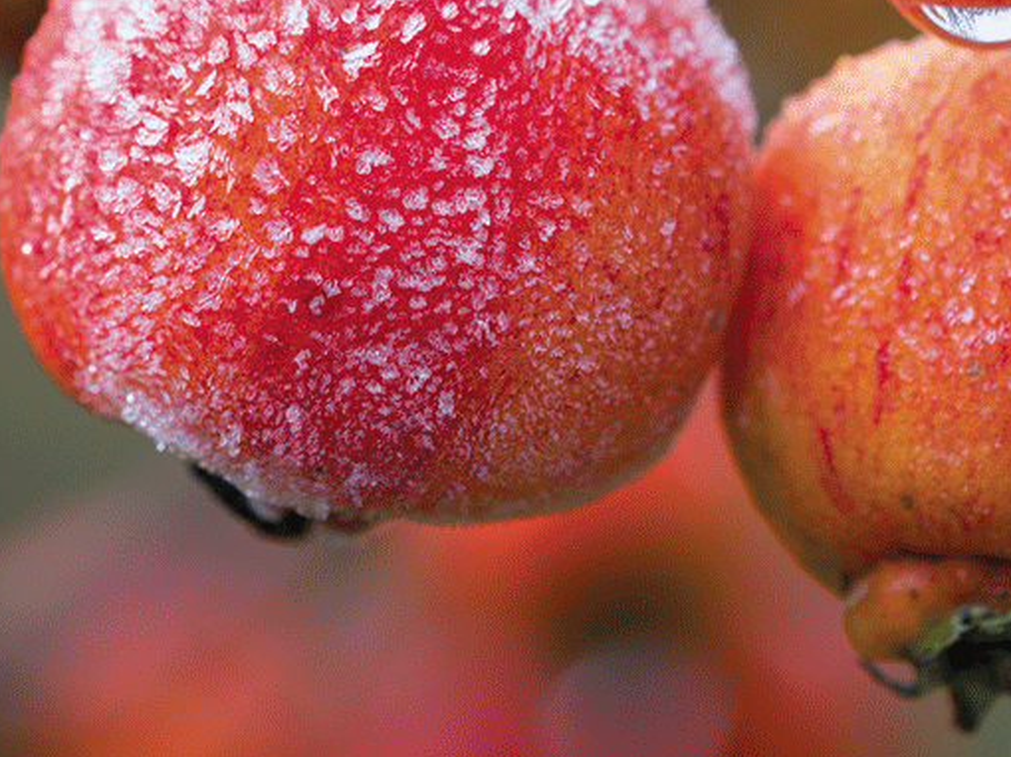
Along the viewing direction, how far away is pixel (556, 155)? Pixel (556, 155) sits about 12.2 centimetres away.
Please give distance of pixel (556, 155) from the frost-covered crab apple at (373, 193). Looks like 0.7 centimetres.
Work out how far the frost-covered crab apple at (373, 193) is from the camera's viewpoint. Approximately 12.1 centimetres.
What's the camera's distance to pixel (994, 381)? 12.4 centimetres from the camera.
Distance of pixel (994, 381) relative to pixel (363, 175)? ~2.5 centimetres
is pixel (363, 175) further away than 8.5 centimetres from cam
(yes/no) yes
